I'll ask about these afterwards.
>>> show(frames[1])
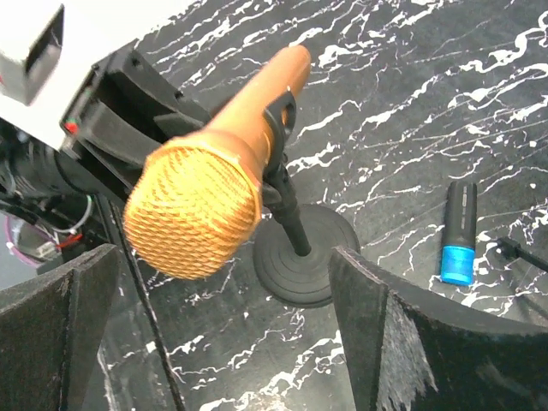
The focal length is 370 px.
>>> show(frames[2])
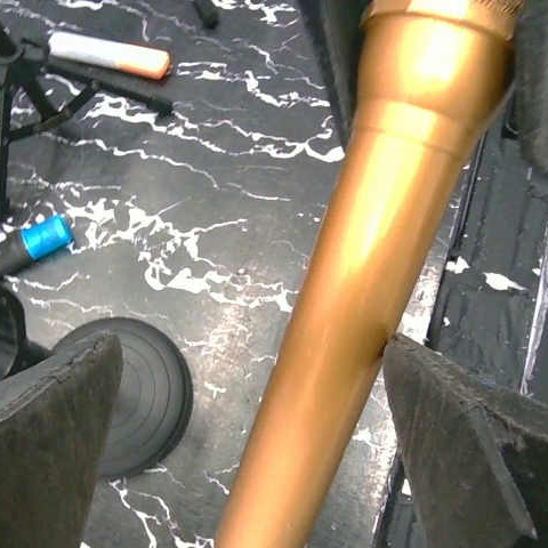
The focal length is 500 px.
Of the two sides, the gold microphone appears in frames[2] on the right.
